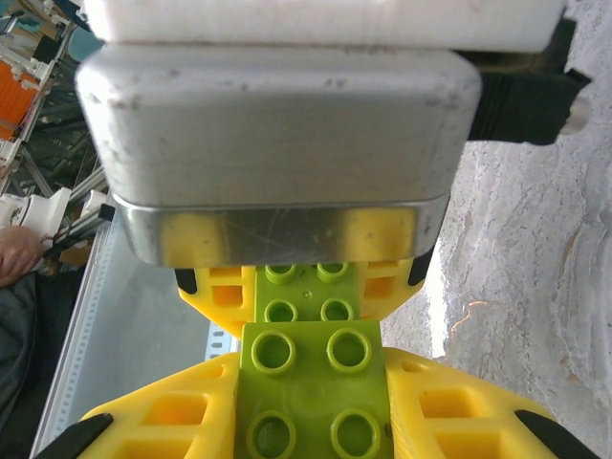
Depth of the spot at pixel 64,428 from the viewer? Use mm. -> 60 mm from the camera.
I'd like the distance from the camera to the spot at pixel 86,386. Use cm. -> Roughly 54.7 cm.
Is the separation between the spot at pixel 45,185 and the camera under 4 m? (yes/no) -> yes
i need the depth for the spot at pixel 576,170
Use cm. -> That's 20.2 cm.
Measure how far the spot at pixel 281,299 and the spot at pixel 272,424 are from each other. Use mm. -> Looks like 39 mm.
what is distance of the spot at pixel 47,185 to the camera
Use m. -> Roughly 3.010 m from the viewpoint.
